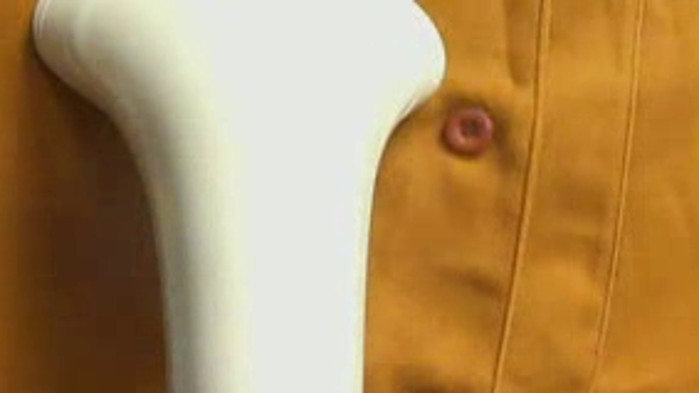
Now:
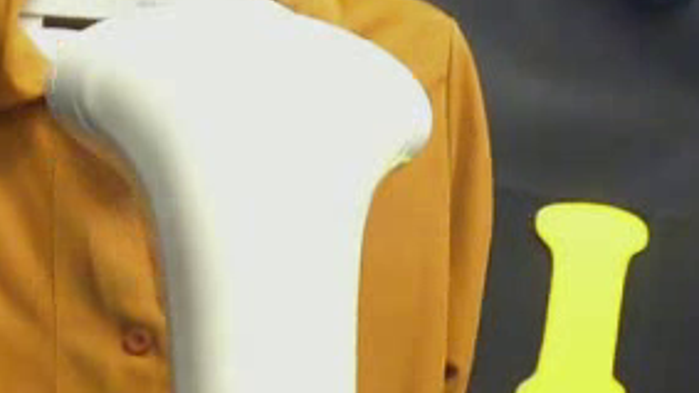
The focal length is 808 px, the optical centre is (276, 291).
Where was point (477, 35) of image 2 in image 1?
out of view
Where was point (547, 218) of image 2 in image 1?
out of view
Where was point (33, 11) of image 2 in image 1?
out of view
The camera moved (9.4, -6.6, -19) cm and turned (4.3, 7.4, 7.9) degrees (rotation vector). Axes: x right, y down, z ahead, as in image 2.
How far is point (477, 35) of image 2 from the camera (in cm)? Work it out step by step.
In image 1: out of view, so can't triangulate
Estimated depth ≈ 89.1 cm
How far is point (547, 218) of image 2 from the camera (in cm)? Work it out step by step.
In image 1: out of view, so can't triangulate
Estimated depth ≈ 93.6 cm
